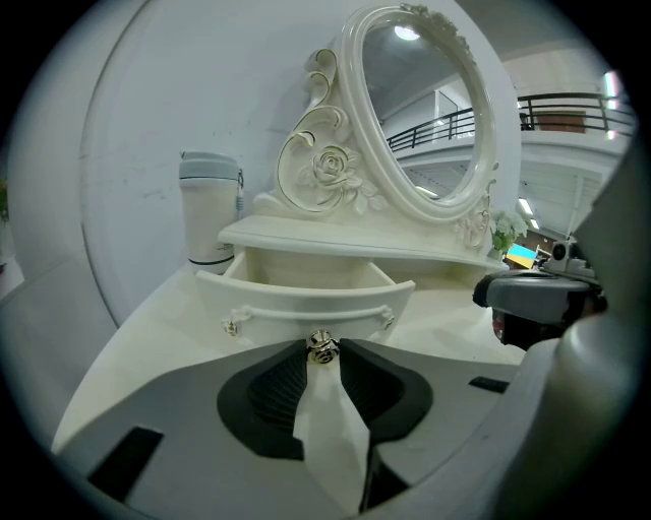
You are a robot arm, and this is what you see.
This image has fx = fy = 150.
Report the point-to-point distance between the surface at (385, 164) and the surface at (211, 268).
=> 34.2 cm
How far would I have to move to get from the surface at (333, 199) to the small metal knob at (322, 348) in a straight line? (Use can't see it if it's out of view.)
=> 23.5 cm
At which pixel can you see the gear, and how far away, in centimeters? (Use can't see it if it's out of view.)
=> can't see it
